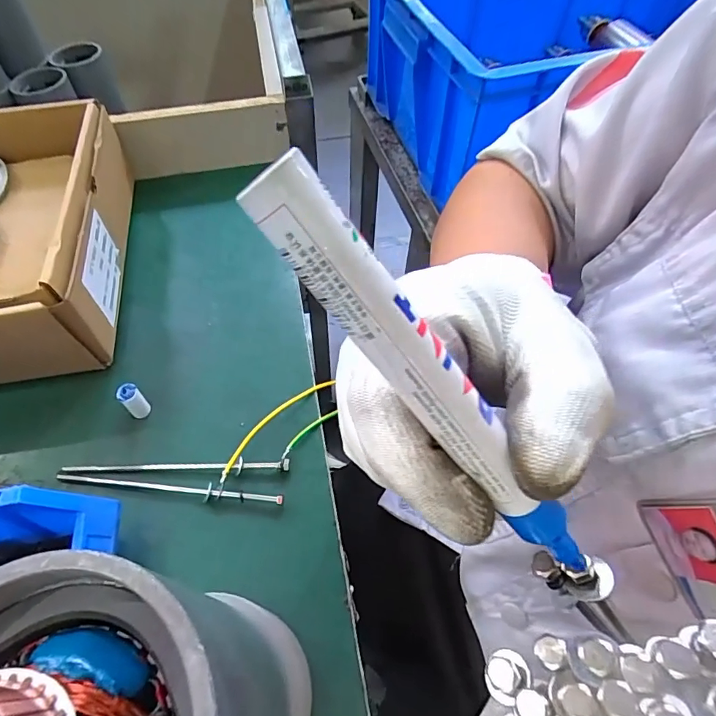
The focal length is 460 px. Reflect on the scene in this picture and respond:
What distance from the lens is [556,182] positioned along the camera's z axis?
27.3 centimetres

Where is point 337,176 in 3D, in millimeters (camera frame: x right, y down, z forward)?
(-94, -790, 1972)

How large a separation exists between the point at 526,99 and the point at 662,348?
0.331 m

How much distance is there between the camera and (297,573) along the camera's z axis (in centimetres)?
28.1

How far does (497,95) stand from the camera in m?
0.408

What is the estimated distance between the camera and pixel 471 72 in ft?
1.287

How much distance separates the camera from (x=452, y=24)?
2.325ft

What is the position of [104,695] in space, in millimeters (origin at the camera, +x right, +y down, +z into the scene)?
(-55, 73, 98)

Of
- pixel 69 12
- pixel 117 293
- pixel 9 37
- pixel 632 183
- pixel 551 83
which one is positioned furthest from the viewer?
pixel 69 12

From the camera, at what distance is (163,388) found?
0.360 metres

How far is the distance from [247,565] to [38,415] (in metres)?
0.204

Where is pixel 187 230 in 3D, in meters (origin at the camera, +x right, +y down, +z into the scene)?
(-0.176, -0.130, 0.453)

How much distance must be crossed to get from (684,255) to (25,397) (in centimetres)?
42.5

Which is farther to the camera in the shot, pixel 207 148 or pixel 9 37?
pixel 9 37

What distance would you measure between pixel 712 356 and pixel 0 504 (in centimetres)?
33.6

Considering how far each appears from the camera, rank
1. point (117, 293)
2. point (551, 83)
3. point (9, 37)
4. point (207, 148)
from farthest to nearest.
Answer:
point (9, 37) > point (207, 148) > point (551, 83) > point (117, 293)

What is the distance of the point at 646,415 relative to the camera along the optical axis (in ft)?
0.618

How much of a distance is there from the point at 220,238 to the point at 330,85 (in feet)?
6.904

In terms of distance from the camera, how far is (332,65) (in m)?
2.085

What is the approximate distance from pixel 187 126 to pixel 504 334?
1.475ft

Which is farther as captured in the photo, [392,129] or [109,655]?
[392,129]

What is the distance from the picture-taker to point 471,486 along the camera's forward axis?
11.4 centimetres

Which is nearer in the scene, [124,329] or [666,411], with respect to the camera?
[666,411]
